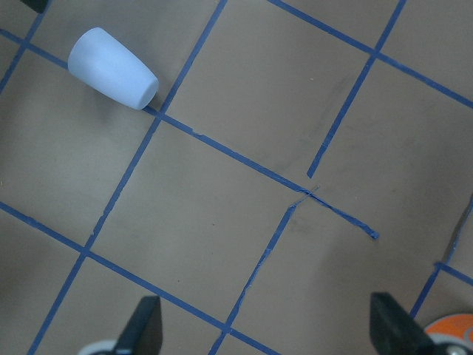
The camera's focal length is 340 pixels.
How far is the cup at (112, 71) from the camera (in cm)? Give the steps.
Actual size ≈ 6.9 cm
Opposite edges: (98, 90), (129, 51)
Apparent size = √((129 - 98)² + (90 - 51)²) = 50 px
Distance = focal length × actual size / apparent size = 340 × 6.9 / 50 = 46.9 cm
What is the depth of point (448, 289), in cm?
51.7
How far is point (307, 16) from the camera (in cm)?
52.7
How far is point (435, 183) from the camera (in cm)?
52.0
